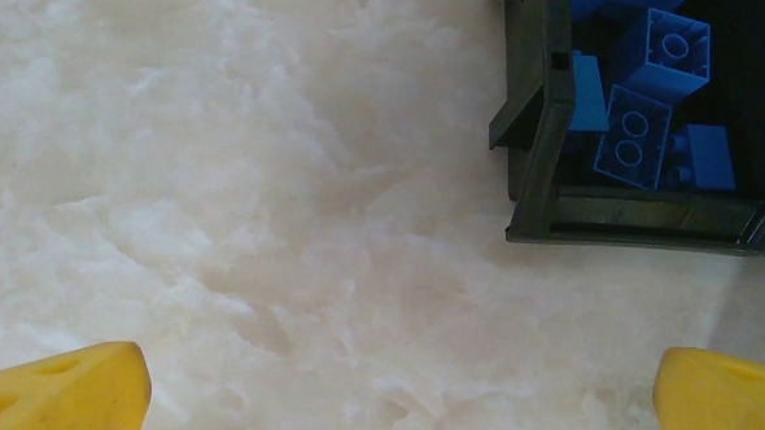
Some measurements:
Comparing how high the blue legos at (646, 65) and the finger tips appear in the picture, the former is higher.
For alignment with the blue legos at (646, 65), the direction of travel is right.
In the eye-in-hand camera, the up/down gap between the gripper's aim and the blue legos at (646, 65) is 20 mm up.
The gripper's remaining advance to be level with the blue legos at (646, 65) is 162 mm.
